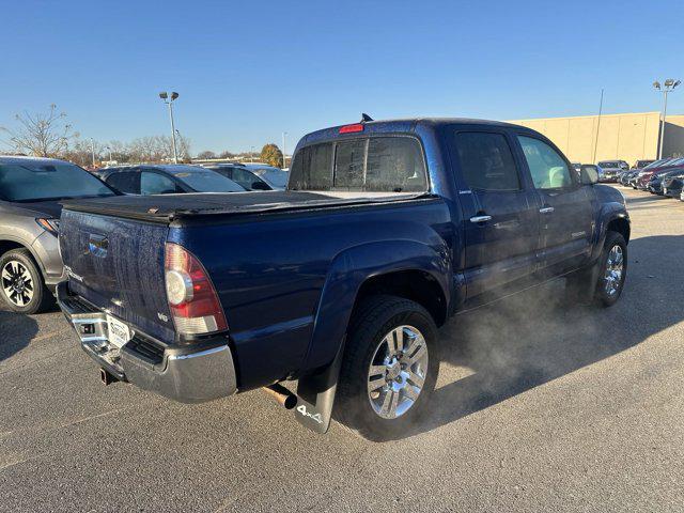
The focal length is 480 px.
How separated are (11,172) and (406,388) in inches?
213

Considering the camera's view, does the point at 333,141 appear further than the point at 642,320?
No

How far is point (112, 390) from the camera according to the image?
363 cm

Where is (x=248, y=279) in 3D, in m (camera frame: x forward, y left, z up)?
(2.19, 0.42, -0.10)

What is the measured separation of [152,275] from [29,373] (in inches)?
99.1

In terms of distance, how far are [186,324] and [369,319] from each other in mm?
1045

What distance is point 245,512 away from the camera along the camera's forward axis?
93.1 inches

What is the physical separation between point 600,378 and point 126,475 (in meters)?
3.35

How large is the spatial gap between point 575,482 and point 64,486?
8.85 feet

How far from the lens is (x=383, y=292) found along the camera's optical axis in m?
3.10

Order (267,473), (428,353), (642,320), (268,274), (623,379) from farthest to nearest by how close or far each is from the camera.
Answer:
(642,320) → (623,379) → (428,353) → (267,473) → (268,274)

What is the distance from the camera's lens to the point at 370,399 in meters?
2.81

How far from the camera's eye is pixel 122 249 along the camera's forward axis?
97.9 inches

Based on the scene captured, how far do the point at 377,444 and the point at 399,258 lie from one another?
1.14 m

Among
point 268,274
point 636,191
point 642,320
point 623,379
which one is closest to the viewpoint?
point 268,274

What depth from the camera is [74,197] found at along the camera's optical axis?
5914mm

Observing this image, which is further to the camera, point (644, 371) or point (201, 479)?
point (644, 371)

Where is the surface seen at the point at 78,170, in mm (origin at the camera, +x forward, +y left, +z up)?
(6457, 3518, 1149)

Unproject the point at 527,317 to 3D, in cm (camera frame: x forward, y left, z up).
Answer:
(524, -201, -67)

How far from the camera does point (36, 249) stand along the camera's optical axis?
500 cm

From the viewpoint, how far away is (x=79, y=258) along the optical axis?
299cm

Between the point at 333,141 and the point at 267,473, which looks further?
the point at 333,141

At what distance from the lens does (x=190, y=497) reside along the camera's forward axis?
8.11 feet
